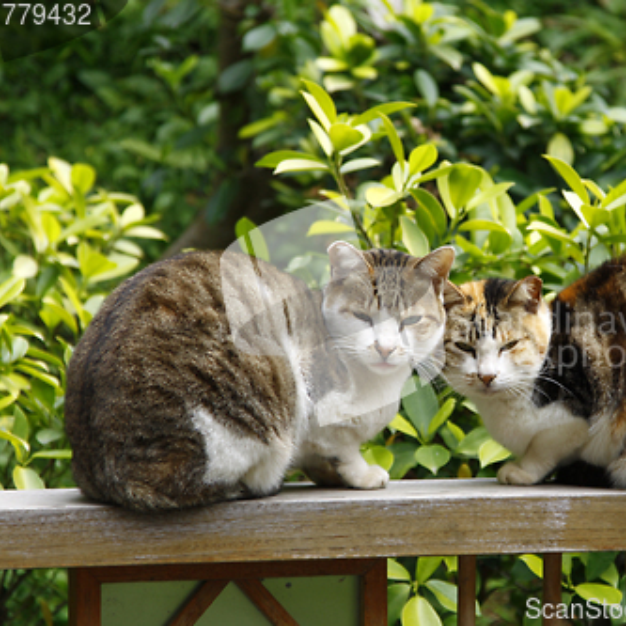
[request] How far does the camera sit from the green leaf near (286, 156)?
a) 5.0 ft
b) 7.6 ft
[reply] a
